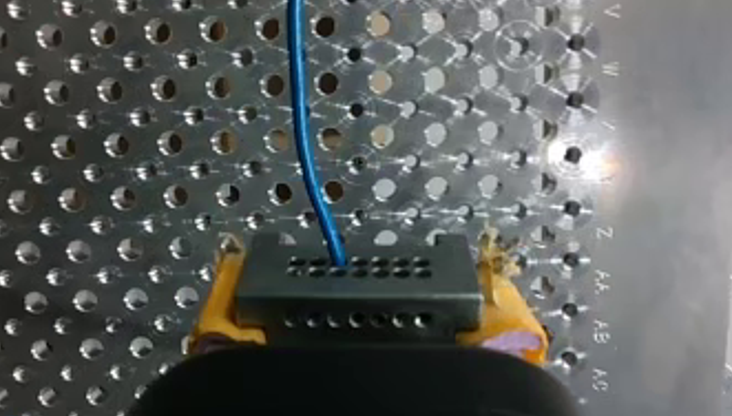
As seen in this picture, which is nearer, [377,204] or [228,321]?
[228,321]

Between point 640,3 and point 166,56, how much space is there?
0.564ft

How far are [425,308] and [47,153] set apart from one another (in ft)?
0.64

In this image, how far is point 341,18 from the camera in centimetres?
24.3

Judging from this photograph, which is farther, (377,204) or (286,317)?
(377,204)

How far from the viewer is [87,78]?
0.25 m

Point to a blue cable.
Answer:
[301, 107]

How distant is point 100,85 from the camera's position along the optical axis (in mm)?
247

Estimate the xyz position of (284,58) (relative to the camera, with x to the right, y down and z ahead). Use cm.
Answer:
(-3.0, -5.5, 24.6)

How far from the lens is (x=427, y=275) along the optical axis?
0.12 meters

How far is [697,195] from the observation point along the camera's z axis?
0.25 meters

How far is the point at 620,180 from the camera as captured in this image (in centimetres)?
25.2

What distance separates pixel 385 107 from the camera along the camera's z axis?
0.814 ft

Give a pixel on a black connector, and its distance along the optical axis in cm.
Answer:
[354,284], 11.4 cm

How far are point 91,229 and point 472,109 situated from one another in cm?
15.3

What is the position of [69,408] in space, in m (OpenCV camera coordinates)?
(-0.122, 0.082, 0.268)

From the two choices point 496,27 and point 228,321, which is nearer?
point 228,321

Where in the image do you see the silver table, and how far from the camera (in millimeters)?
(56, 131), 250 millimeters

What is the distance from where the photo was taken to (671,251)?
256 mm

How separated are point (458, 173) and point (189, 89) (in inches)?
4.16
